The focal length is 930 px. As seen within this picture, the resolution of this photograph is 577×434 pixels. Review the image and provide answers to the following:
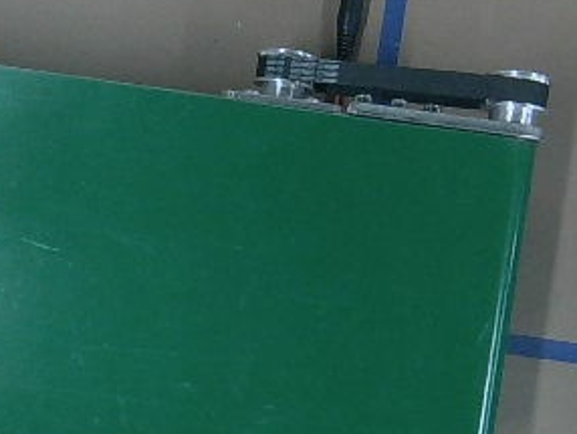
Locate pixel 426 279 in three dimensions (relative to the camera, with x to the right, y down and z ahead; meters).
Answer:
(0.056, 0.026, 0.382)

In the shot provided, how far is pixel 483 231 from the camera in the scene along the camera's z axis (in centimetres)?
38.3

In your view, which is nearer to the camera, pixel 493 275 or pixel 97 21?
pixel 493 275

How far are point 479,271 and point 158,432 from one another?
14.7 centimetres

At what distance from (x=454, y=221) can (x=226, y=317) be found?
101mm

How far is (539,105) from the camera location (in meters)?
0.381

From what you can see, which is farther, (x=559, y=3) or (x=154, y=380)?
(x=559, y=3)

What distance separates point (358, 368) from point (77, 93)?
158mm

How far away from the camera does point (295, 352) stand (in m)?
0.379

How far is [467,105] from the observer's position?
0.388m

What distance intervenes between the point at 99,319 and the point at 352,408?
0.359 ft

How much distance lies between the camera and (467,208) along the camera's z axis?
38.3cm

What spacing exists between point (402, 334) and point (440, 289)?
0.024 metres

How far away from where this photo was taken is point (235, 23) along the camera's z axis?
1.462 feet

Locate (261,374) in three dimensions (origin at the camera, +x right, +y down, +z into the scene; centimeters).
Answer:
(-1.1, 6.4, 37.8)

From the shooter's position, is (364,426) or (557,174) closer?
(364,426)

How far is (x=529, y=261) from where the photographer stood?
45.2cm

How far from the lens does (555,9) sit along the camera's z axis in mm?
455

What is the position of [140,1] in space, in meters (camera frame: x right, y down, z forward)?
(-0.069, -0.100, 0.443)

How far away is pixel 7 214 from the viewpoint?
0.375m

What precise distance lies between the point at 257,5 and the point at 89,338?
17.7 centimetres
